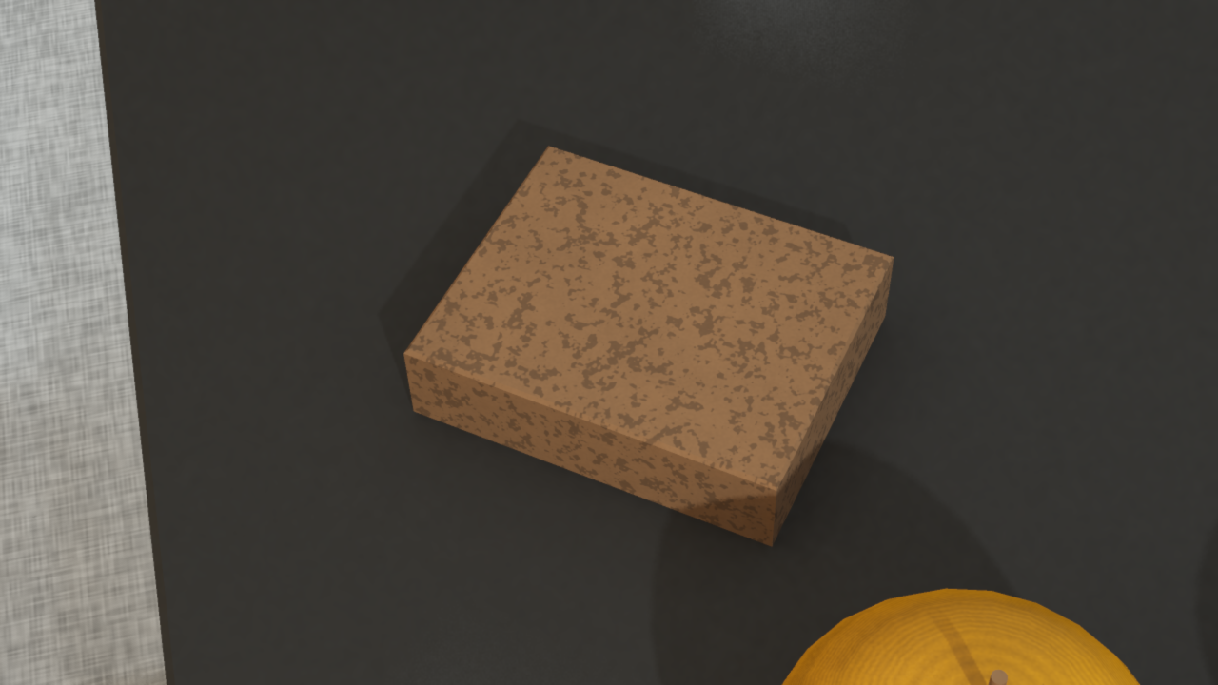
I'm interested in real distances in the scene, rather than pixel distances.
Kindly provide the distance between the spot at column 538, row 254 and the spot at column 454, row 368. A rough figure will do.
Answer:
0.04 meters
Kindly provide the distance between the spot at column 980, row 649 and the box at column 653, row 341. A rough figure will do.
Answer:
0.12 meters
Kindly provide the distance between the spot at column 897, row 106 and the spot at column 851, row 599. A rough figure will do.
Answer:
0.15 meters
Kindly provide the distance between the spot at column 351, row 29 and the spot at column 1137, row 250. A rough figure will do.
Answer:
0.21 meters
